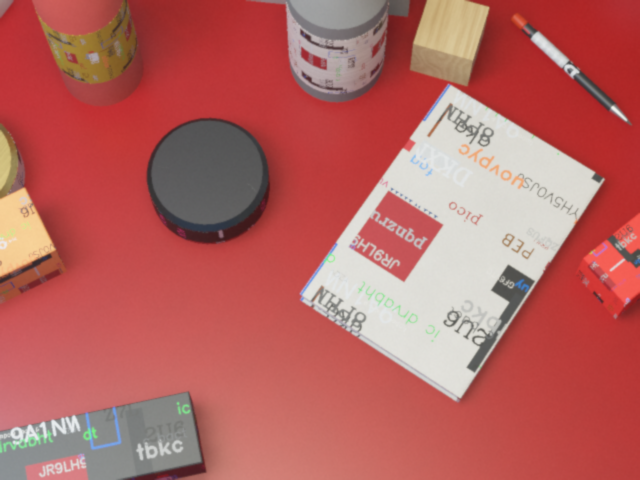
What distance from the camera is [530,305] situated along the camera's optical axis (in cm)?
104.7

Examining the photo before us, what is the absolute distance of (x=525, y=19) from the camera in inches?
43.74

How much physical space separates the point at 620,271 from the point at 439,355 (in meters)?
0.135

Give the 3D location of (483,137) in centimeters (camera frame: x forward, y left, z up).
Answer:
(107.2, -11.6, 7.3)

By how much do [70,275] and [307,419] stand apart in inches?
7.69

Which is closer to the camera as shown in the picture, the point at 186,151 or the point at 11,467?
the point at 11,467

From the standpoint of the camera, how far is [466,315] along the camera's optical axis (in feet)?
3.378

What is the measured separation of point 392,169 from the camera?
1.064 meters

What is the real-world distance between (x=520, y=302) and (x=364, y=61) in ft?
0.650

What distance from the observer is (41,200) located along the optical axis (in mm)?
1073

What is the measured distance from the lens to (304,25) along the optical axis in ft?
3.275

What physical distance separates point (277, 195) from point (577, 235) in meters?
0.214

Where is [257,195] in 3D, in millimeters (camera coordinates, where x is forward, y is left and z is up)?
(1038, 43, 31)

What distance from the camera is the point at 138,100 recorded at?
109.8 cm

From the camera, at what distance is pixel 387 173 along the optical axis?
1063 millimetres

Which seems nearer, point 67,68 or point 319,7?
point 319,7

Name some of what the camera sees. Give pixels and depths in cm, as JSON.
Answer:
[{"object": "cube", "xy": [449, 39], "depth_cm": 106.5}, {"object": "book", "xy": [452, 242], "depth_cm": 104.7}]
